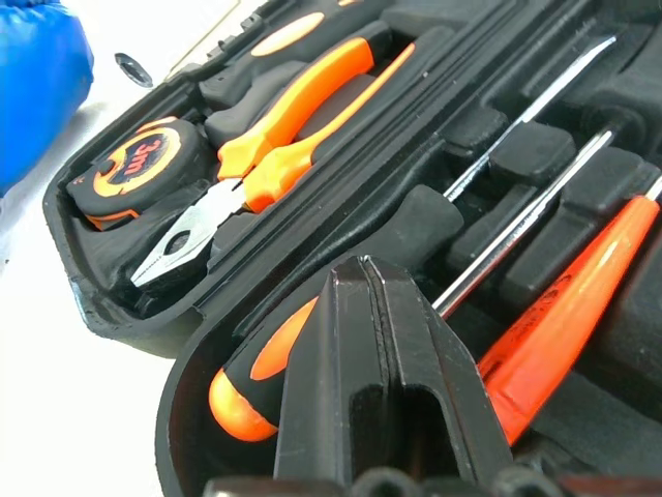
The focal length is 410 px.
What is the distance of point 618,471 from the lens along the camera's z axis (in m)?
0.072

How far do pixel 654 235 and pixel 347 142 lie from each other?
7.7 centimetres

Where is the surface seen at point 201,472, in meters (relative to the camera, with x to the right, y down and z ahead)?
(-0.026, 0.046, 0.082)

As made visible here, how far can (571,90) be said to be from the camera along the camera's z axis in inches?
4.64

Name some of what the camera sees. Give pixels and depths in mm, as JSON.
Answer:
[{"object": "slim orange tester", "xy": [566, 323], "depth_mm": 73}, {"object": "tape measure", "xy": [128, 166], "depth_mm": 159}]

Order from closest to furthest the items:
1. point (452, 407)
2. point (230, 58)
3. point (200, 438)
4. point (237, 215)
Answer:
1. point (452, 407)
2. point (200, 438)
3. point (237, 215)
4. point (230, 58)

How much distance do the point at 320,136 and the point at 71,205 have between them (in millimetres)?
111

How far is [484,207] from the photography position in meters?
0.109

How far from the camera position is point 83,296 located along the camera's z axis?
0.392ft

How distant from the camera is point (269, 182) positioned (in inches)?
4.84

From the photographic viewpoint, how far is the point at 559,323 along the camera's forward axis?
0.238 ft

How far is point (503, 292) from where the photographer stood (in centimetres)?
9.0

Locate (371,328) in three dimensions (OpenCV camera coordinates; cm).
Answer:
(0.7, 1.3, 6.9)

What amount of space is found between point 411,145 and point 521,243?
40mm

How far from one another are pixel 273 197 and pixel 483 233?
0.195 ft

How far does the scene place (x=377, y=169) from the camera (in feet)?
0.359

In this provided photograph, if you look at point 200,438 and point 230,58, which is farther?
point 230,58

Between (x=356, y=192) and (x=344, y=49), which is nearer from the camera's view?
(x=356, y=192)
